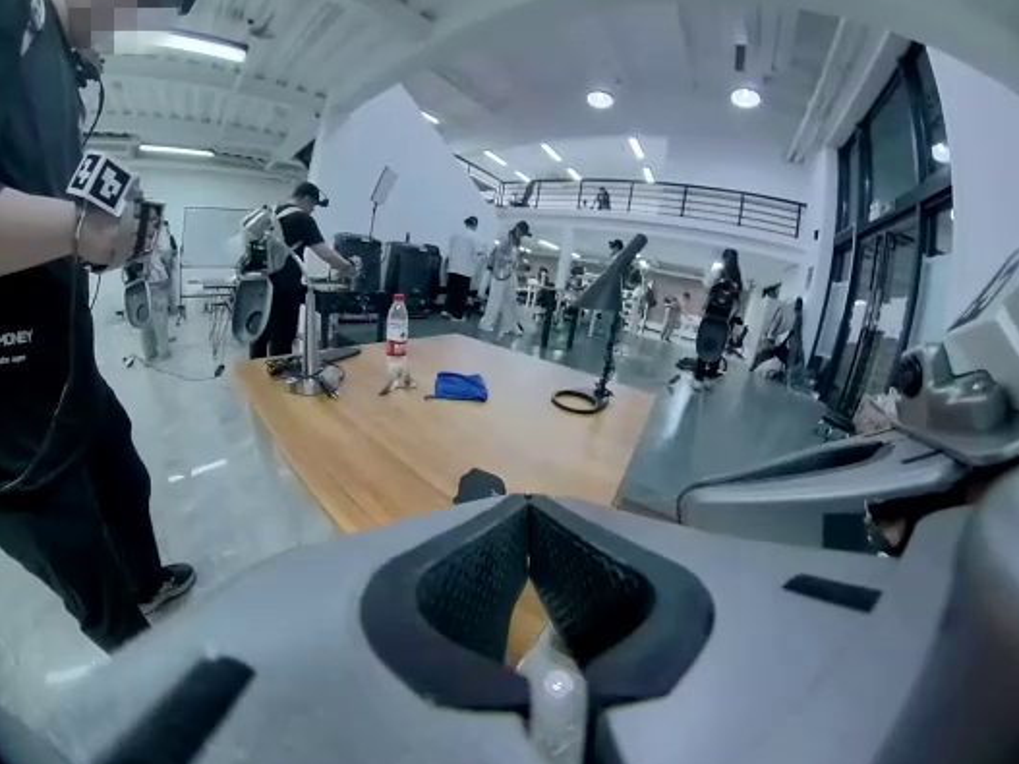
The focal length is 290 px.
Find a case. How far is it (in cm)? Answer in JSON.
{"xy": [478, 486], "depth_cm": 37.1}
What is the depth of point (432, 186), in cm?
431.4
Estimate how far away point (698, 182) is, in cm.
510.7
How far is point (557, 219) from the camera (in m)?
6.24
